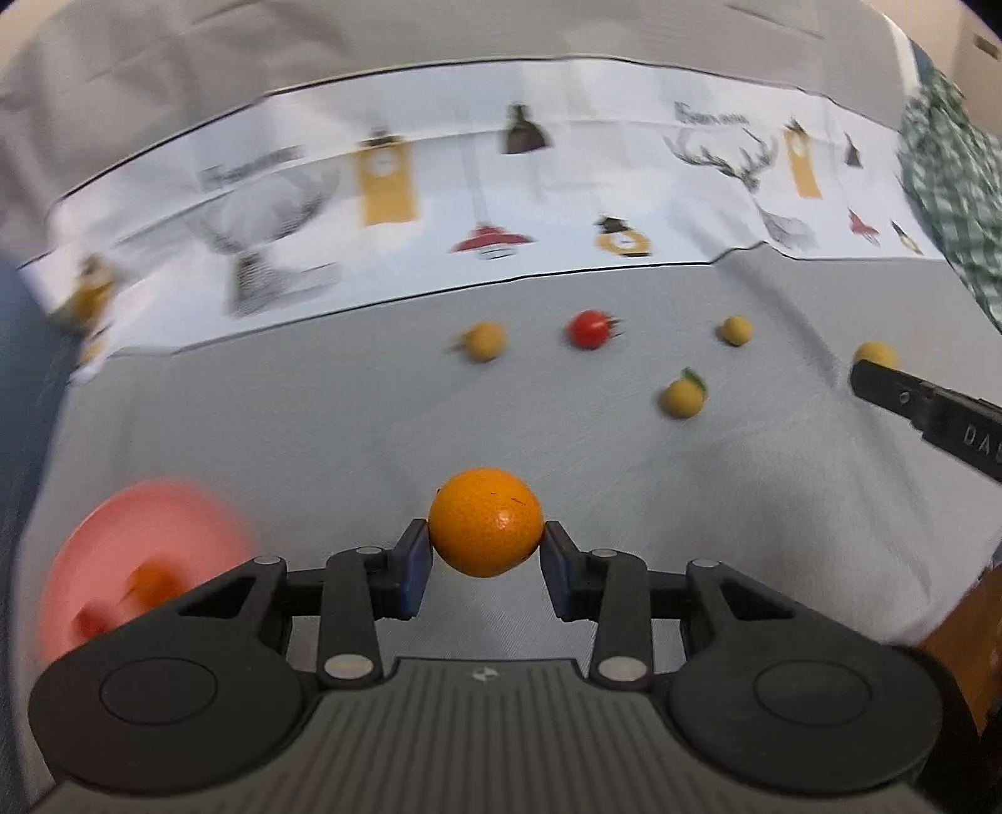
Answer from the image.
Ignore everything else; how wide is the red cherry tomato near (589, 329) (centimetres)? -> 3.1
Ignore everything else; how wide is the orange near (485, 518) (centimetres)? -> 3.5
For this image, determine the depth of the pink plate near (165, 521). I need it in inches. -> 10.2
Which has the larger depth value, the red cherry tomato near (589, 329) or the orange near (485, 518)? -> red cherry tomato
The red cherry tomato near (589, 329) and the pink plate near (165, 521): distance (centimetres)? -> 34.7
